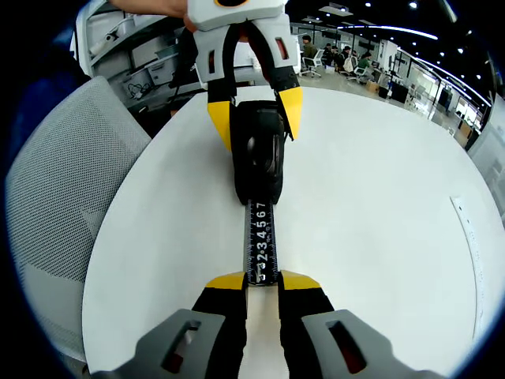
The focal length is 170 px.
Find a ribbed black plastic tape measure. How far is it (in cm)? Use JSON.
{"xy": [260, 233], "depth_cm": 13.4}
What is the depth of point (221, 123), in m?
0.138
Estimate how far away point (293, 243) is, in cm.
14.2
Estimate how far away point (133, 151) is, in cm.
25.4
